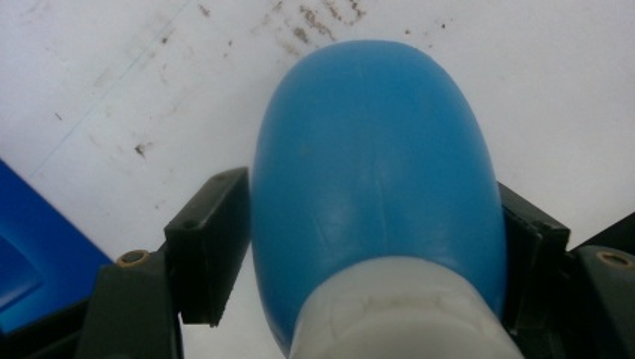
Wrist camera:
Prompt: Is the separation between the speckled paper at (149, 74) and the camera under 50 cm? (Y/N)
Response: Y.

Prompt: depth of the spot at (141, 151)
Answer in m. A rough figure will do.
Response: 0.22 m.

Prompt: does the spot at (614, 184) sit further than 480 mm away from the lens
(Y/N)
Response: N.

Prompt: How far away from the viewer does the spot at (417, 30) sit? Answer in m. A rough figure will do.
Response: 0.20 m.

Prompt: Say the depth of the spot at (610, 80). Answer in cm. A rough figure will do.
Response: 20 cm.

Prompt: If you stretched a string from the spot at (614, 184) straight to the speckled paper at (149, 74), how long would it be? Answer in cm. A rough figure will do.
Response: 32 cm.

